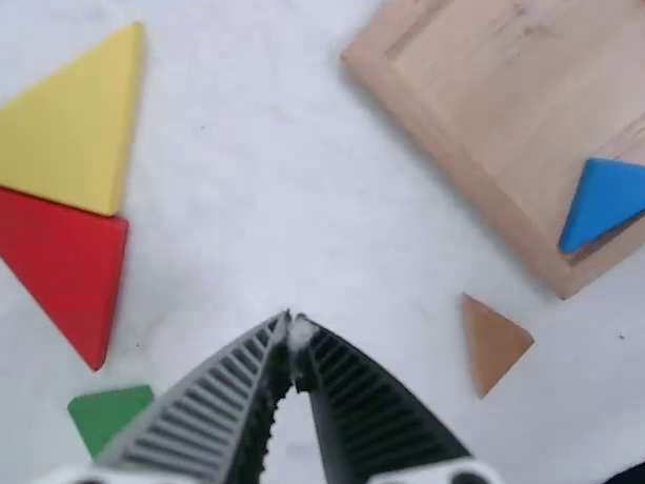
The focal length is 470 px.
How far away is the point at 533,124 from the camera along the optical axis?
0.526 feet

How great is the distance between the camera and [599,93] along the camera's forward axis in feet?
0.511

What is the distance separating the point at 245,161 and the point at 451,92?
0.075 m

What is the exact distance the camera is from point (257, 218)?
0.587 ft

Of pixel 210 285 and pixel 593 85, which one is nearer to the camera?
pixel 593 85

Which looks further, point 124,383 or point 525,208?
point 124,383

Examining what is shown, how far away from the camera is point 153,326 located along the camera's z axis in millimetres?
197

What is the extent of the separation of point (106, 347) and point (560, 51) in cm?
19.8

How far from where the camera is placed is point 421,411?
0.303 ft

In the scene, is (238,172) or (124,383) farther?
(124,383)

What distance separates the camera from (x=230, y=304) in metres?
0.192

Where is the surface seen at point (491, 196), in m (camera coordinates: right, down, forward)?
(0.059, -0.016, 0.167)

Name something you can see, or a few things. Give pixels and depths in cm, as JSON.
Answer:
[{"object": "red triangle", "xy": [62, 261], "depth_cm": 17.5}, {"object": "yellow triangle", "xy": [74, 128], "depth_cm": 15.9}]

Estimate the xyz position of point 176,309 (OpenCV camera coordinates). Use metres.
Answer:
(-0.060, 0.028, 0.193)

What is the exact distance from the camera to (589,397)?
7.87 inches

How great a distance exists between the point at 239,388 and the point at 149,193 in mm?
106

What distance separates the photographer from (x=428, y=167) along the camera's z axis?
0.170 m

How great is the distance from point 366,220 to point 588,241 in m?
0.078
